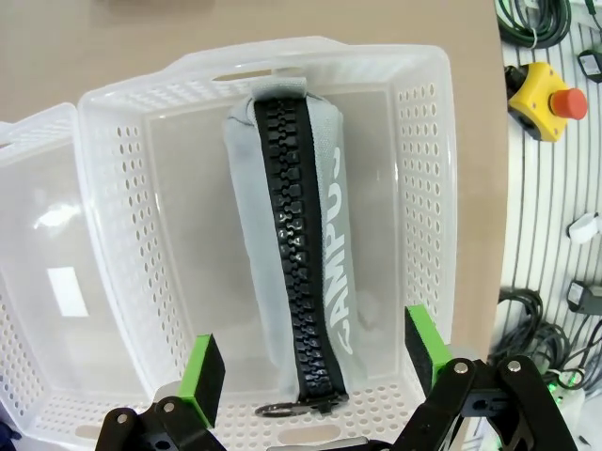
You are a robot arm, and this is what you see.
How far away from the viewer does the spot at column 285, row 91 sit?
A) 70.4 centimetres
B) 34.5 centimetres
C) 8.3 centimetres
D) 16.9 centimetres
D)
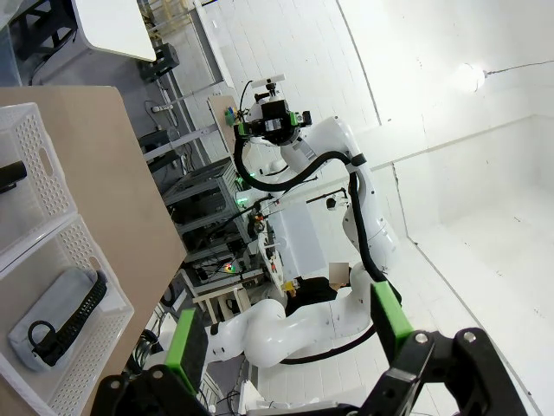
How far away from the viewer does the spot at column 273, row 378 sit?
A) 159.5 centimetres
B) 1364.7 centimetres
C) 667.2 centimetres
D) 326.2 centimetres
D)
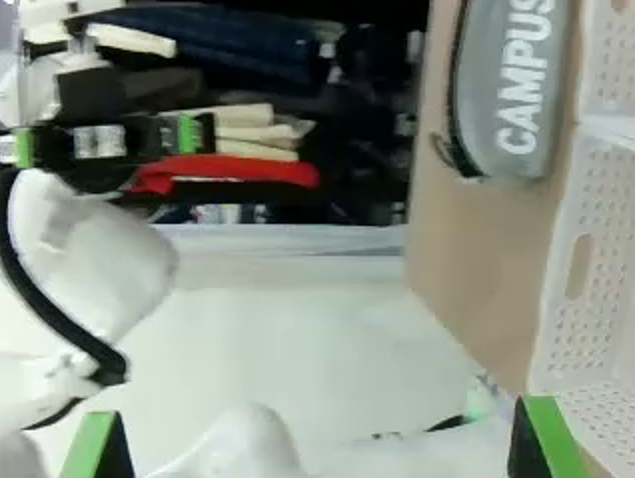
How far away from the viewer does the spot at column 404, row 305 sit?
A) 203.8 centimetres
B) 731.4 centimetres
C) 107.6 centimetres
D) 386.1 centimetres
A)
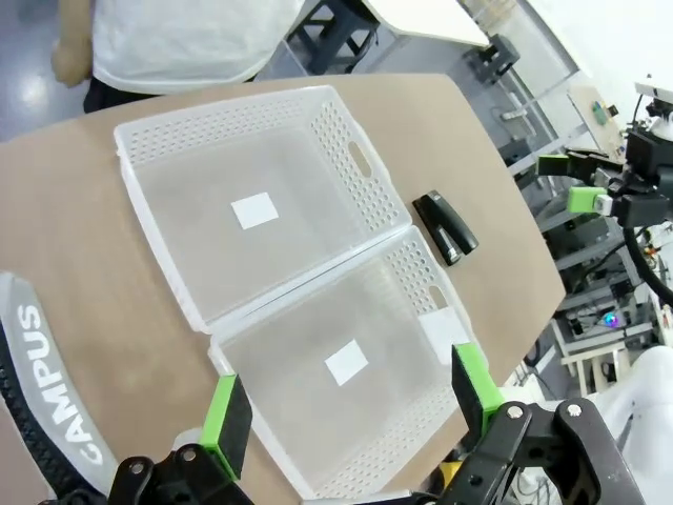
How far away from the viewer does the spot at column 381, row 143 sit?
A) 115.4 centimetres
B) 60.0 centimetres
B)
